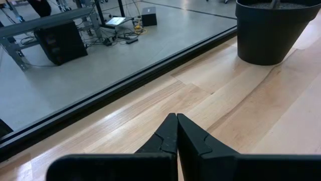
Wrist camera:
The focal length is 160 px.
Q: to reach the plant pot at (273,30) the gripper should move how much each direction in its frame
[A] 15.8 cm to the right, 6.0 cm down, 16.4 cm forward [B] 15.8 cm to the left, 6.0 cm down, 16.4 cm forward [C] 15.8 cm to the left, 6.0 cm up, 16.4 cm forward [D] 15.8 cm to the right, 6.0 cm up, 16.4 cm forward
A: D
